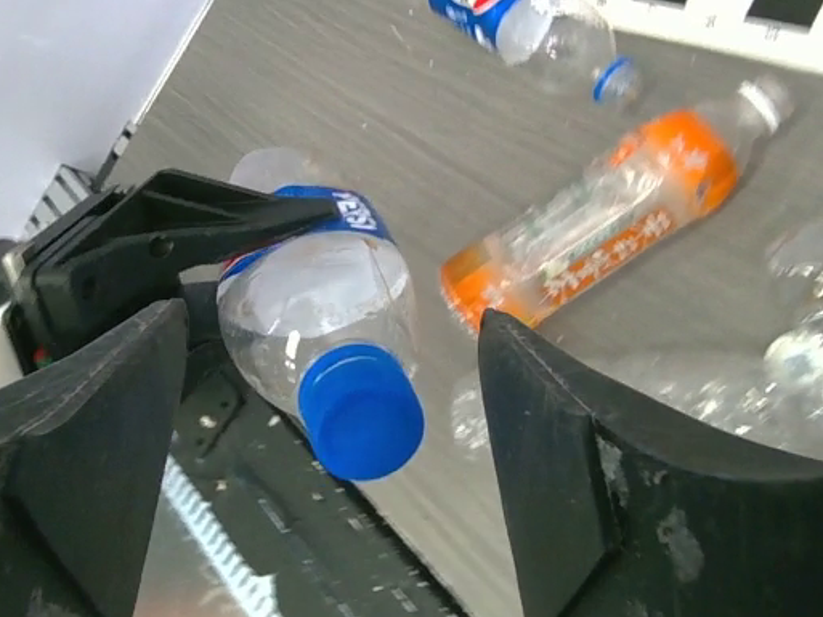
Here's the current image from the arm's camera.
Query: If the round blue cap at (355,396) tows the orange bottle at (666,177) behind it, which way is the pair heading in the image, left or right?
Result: left
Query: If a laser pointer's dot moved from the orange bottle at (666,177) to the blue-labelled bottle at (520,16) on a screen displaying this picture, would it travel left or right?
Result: left
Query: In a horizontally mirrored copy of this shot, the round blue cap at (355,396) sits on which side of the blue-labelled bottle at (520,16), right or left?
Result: right
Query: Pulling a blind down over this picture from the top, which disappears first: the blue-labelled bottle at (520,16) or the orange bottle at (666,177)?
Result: the blue-labelled bottle
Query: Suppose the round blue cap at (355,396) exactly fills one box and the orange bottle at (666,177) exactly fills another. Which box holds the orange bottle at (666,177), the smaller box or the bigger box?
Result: the bigger box
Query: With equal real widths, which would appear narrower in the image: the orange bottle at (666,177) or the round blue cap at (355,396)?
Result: the orange bottle
